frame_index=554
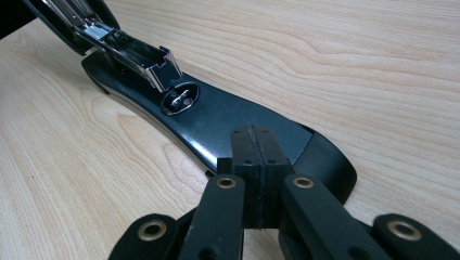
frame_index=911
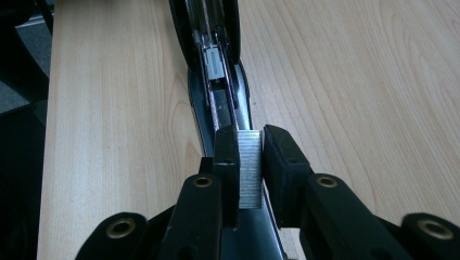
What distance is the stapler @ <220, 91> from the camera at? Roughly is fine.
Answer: 183 mm
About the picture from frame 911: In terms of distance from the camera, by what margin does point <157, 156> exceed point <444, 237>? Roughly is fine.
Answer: 148 mm
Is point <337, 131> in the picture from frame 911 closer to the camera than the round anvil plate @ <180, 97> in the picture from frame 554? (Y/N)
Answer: N
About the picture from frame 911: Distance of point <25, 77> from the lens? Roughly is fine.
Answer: 382 mm
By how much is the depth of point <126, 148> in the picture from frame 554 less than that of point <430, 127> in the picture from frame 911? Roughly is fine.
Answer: 39 mm
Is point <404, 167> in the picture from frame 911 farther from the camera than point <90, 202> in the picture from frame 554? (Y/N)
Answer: Y
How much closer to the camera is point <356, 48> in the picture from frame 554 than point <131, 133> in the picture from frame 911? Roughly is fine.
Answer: 46 mm
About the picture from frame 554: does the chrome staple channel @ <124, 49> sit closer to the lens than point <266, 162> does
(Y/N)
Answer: N
